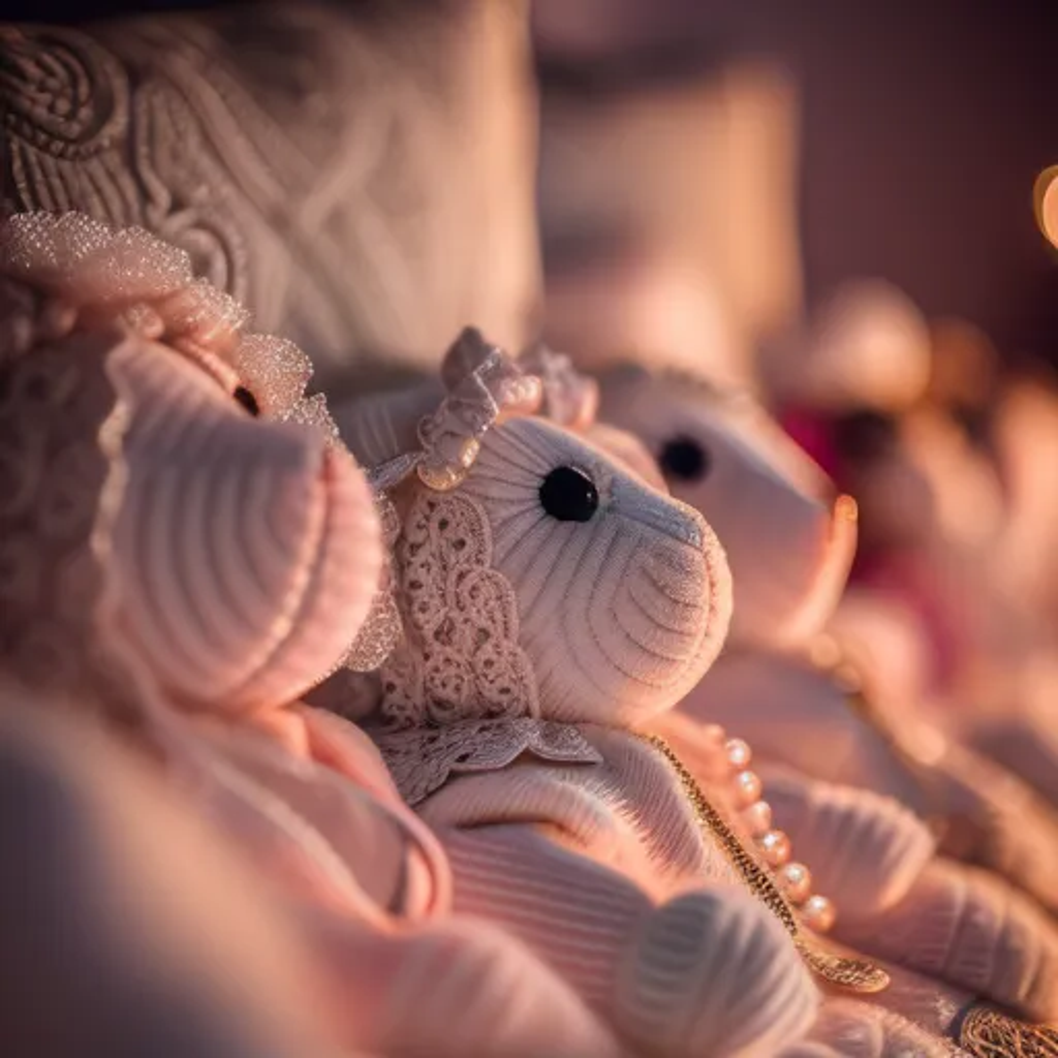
From where the picture was taken, the gold chain @ <769, 889> is about 39.1 centimetres away.
As the crow flies, pixel <682, 598> to the gold chain @ <769, 889> is 6.4 centimetres.
The Euclidean distance from pixel <282, 139> to pixel <602, 505> measures 11.4 centimetres.
The range from the camera to pixel <682, 598> is 37.7 centimetres.
Pixel <282, 139> is at a depth of 42.8 centimetres.
